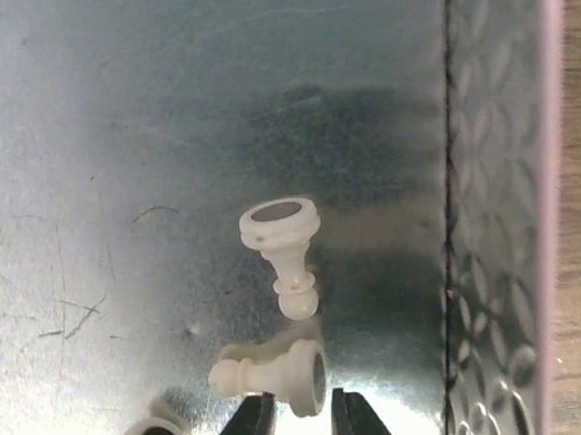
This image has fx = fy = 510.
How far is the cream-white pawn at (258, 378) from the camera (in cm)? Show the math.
Real size ≈ 2.6 cm
Edge pixels: (208, 378), (325, 378)
Apparent size = 325 - 208 = 117 px
Depth = focal length · real size / apparent size = 510 · 2.6 / 117 = 11.3 cm
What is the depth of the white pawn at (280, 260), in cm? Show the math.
Real size ≈ 2.4 cm
Edge pixels: (280, 200), (280, 308)
Apparent size = 308 - 200 = 108 px
Depth = focal length · real size / apparent size = 510 · 2.4 / 108 = 11.3 cm
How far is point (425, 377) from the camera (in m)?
0.118
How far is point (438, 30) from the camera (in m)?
0.106
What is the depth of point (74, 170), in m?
0.112
